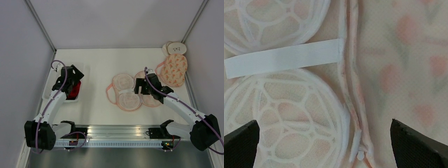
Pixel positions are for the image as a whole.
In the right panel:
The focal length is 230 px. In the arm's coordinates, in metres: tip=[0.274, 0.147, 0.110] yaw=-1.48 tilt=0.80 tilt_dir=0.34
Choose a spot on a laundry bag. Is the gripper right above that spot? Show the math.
Laundry bag: at (287, 145)
Spot straight below the gripper: (345, 106)
Offset right in the image ~ -0.072 m
Offset up in the image ~ -0.052 m
Image right, in the arm's axes = (cos(yaw), sin(yaw)) = (cos(-1.48), sin(-1.48)) = (0.091, -0.996)
Image up, in the arm's axes = (-sin(yaw), cos(yaw)) = (0.996, 0.091)
Move = offset right * image right + offset up * image up = -0.072 * (0.091, -0.996) + (-0.052) * (0.996, 0.091) = (-0.058, 0.067) m
New position = tip + move = (0.274, 0.147) + (-0.058, 0.067) = (0.216, 0.214) m
Length of the move = sqrt((-0.058)**2 + 0.067**2) = 0.089 m
Lined up (within 0.02 m)? 0.089 >= 0.02, so no
